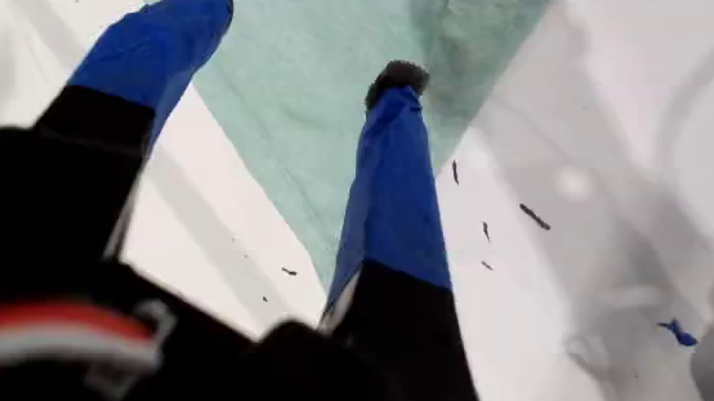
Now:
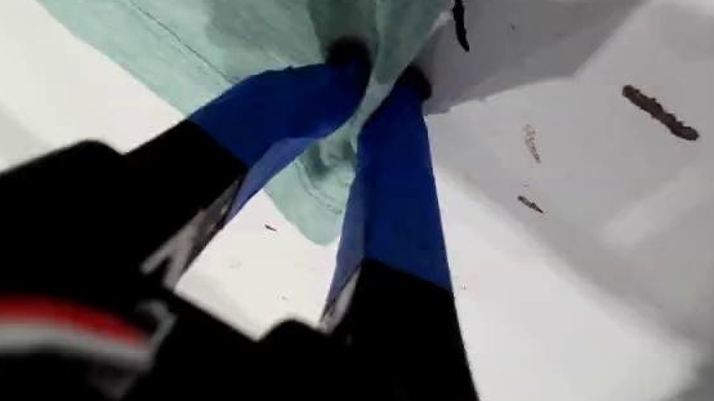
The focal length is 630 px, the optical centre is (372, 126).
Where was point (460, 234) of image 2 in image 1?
[472, 267]
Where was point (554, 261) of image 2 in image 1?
[523, 288]
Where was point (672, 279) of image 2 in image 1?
[584, 300]
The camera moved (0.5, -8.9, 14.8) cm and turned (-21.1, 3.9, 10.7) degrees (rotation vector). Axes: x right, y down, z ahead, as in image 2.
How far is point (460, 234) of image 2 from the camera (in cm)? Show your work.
In image 1: (472, 267)
Lens distortion: small
With the camera's turn undone = (472, 267) rotated by (21.1, -3.9, -10.7) degrees = (430, 16)
Disparity in y = 16 - 234 = -218 px
Pixels from centre = 16 - 126 = -110 px
Depth = (focal length × move down - pixels from centre × move ahead) / disparity = (630 × (-8.9) - (-110) × 14.8) / (-218) = (-5607 - (-1628)) / (-218) = -3979 / (-218) = 18.3 cm
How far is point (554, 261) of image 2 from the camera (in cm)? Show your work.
In image 1: (523, 288)
Lens distortion: small
With the camera's turn undone = (523, 288) rotated by (21.1, -3.9, -10.7) degrees = (481, 27)
Disparity in y = 27 - 261 = -234 px
Pixels from centre = 27 - 126 = -99 px
Depth = (focal length × move down - pixels from centre × move ahead) / disparity = (630 × (-8.9) - (-99) × 14.8) / (-234) = (-5607 - (-1465.2)) / (-234) = -4141.8 / (-234) = 17.7 cm
